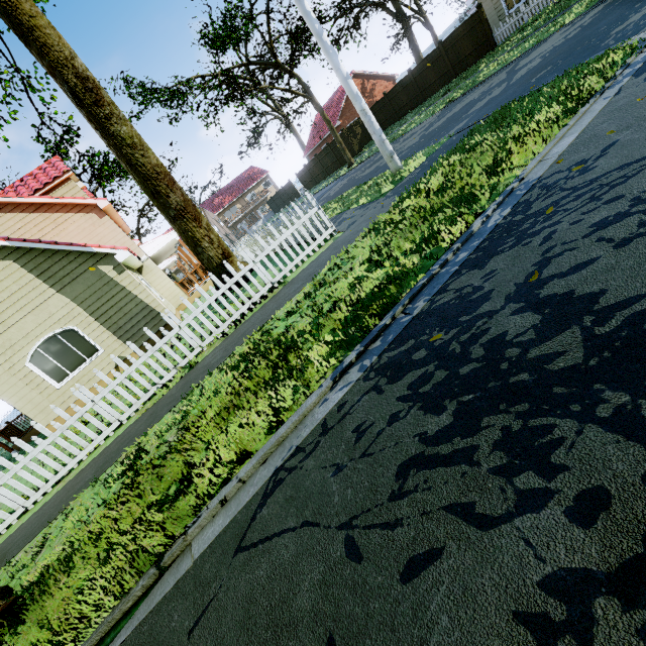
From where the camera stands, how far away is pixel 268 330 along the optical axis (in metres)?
5.06

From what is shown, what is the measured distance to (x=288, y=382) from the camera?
3.08 meters

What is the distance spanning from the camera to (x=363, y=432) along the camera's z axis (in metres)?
2.15

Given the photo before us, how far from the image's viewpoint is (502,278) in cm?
247

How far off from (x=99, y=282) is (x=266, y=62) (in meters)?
20.2

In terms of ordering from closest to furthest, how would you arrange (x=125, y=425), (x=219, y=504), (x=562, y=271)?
(x=562, y=271) < (x=219, y=504) < (x=125, y=425)

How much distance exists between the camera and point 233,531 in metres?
2.24

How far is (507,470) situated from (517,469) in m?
0.04

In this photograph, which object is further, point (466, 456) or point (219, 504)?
point (219, 504)

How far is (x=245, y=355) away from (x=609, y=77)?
616cm

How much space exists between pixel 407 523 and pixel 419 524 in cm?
6

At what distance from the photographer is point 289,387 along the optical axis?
306 cm

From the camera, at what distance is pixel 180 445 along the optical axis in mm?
3666

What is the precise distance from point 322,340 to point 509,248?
1967mm

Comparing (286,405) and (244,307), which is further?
(244,307)

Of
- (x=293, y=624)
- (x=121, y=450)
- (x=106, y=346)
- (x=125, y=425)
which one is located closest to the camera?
(x=293, y=624)

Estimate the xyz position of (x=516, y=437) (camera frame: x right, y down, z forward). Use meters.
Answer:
(0.89, 0.53, 1.49)

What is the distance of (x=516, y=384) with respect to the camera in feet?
5.59

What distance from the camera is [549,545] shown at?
3.73 feet

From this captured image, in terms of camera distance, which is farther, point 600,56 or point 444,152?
point 444,152

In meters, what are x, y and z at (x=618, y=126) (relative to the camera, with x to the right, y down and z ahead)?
(2.86, -1.90, 3.13)

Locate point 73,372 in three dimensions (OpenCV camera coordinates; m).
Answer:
(-9.24, 1.85, 11.95)

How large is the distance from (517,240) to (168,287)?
703 inches
